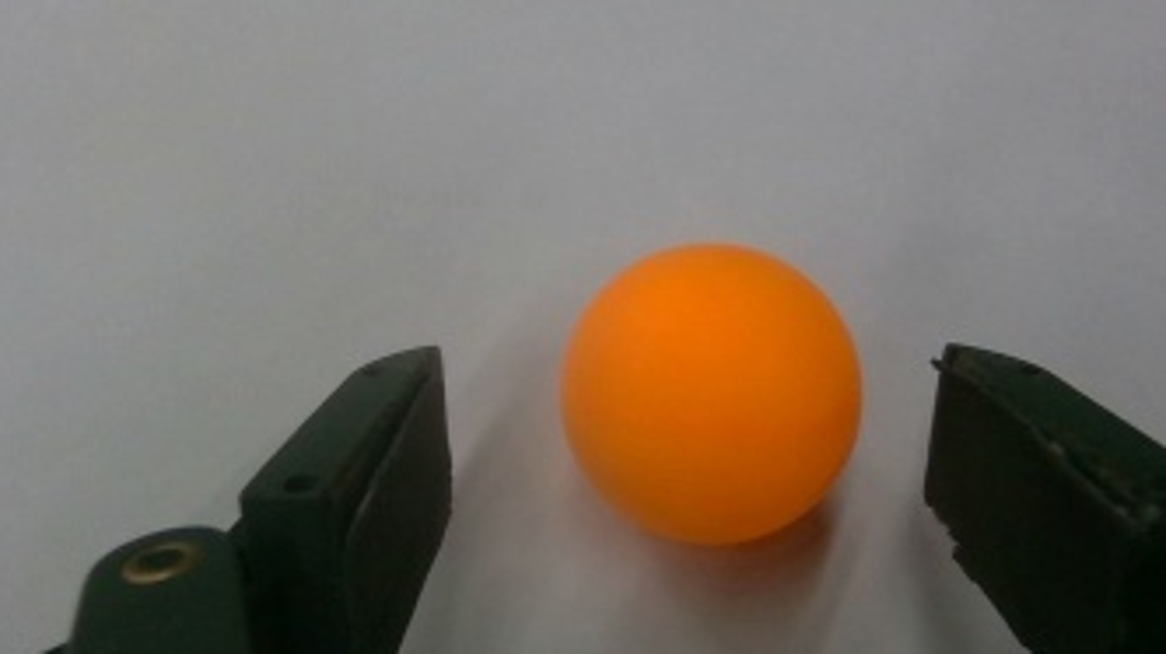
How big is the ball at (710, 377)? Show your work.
Real size ≈ 3.8 cm
Opposite edges: (710, 246), (710, 547)
Size in the image = 547 - 246 = 301 px
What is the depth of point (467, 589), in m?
0.107
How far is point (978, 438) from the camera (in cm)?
8.6
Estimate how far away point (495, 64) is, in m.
0.176
